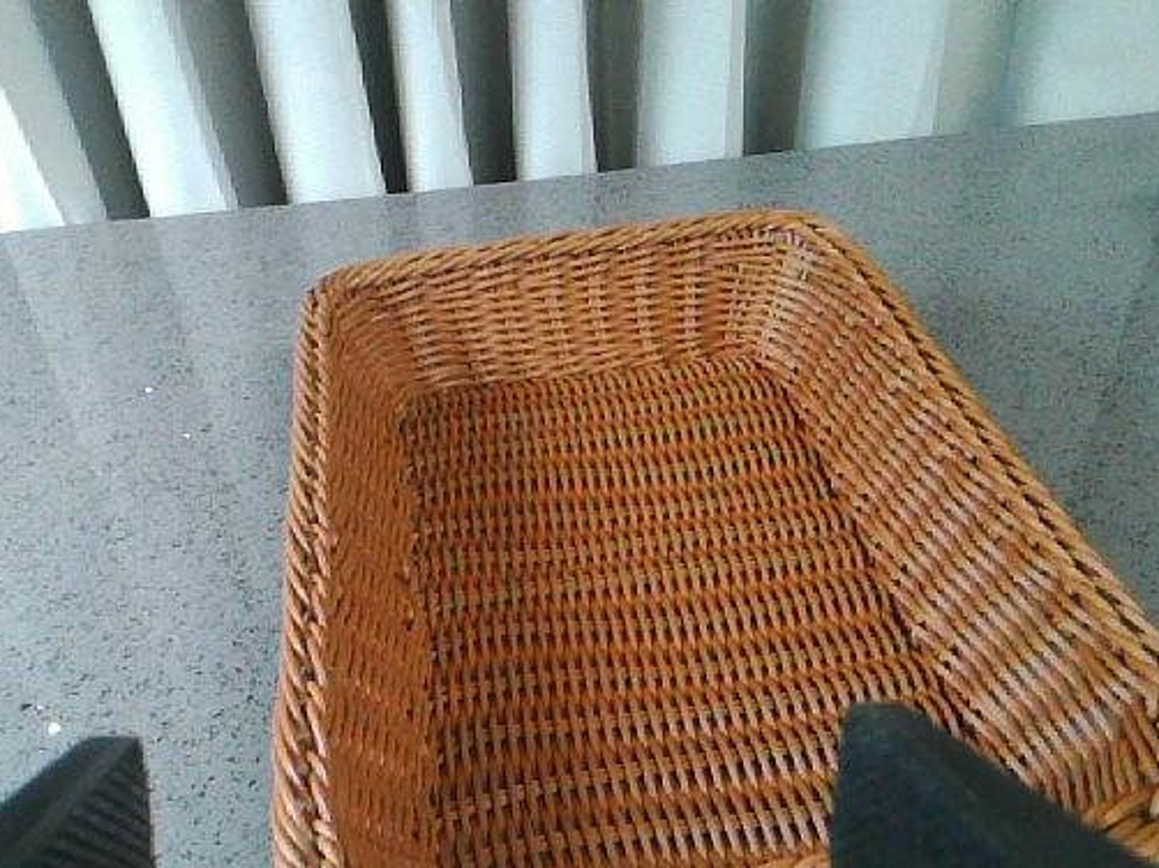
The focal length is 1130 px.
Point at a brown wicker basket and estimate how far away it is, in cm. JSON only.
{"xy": [654, 495], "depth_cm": 45.3}
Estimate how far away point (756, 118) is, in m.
0.734
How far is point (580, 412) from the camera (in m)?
0.498
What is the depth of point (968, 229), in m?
0.629
